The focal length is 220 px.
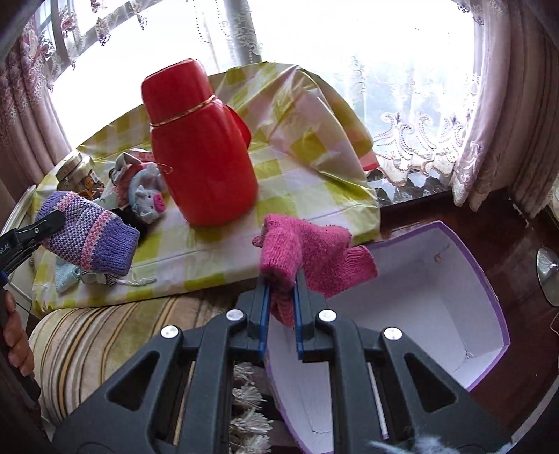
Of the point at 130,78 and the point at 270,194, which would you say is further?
the point at 130,78

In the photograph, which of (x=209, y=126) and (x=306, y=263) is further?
(x=209, y=126)

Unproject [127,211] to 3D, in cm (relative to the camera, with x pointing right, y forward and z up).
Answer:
(-27.3, 30.8, 1.0)

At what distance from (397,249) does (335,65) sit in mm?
629

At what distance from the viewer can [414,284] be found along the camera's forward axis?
32.7 centimetres

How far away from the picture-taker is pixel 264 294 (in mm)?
94

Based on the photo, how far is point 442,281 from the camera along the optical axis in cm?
29.4

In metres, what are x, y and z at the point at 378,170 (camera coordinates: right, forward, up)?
(0.485, 0.992, 0.235)

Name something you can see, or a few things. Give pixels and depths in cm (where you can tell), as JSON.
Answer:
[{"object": "open purple box", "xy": [442, 291], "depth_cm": 29.2}, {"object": "pink knitted mitten", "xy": [307, 244], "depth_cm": 14.0}, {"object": "striped cushion", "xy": [101, 335]}]

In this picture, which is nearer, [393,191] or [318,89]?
[318,89]

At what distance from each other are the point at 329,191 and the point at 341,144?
81mm

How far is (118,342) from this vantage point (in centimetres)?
15.4

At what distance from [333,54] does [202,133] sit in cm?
62.2

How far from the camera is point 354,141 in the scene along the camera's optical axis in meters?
0.46

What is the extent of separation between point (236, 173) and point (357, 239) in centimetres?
17.9

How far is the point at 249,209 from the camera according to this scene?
322 millimetres

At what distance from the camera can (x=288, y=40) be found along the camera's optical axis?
54.5cm

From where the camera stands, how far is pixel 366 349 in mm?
63
